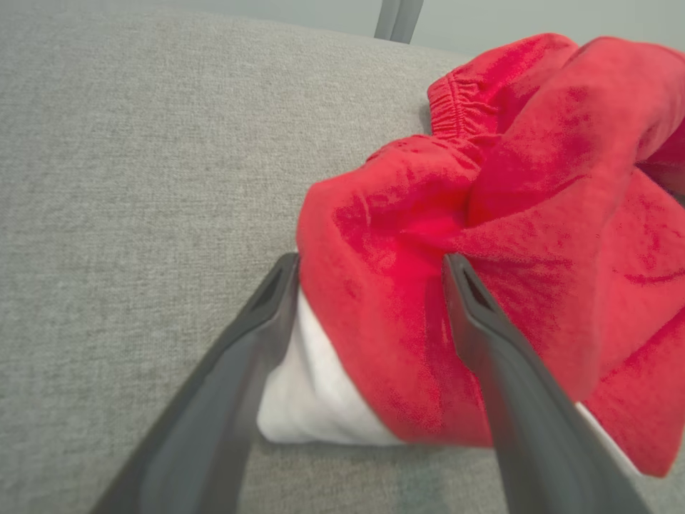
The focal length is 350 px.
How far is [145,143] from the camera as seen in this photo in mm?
150

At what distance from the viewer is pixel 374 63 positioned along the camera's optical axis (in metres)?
0.25

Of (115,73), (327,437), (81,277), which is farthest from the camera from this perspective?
(115,73)

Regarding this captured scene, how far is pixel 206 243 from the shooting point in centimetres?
12.7

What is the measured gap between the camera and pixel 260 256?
12.9cm

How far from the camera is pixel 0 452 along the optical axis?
0.08 m

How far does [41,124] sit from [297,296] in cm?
14.2

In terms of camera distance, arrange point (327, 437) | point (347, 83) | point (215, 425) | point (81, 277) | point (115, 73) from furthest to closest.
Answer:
point (347, 83) → point (115, 73) → point (81, 277) → point (327, 437) → point (215, 425)

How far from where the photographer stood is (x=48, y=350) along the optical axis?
0.324ft

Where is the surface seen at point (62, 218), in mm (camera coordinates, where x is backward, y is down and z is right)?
(-122, -14, -97)

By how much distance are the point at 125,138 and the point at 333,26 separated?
1.730 ft

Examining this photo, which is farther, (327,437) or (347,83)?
(347,83)

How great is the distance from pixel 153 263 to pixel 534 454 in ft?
0.39

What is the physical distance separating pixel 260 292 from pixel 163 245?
0.06 m

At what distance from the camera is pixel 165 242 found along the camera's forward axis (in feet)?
0.41

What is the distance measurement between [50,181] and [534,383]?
0.549 ft

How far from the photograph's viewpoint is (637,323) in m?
0.11

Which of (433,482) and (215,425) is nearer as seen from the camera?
(215,425)

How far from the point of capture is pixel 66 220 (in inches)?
4.79

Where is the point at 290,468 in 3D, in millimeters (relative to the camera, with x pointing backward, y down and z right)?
(-96, 57, -14)

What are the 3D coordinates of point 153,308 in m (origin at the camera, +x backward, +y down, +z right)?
(-0.111, 0.016, -0.059)

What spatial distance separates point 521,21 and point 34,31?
730mm

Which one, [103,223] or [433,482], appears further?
[103,223]
